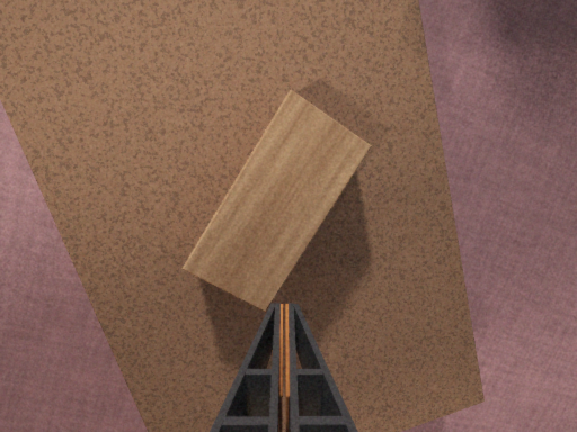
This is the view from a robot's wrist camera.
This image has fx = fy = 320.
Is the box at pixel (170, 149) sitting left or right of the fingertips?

left

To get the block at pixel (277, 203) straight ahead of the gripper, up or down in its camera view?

up

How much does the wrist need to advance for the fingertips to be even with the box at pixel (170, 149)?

1.1 inches

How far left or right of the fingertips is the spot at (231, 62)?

0.7 inches to the left

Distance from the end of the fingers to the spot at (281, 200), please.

1.6 inches

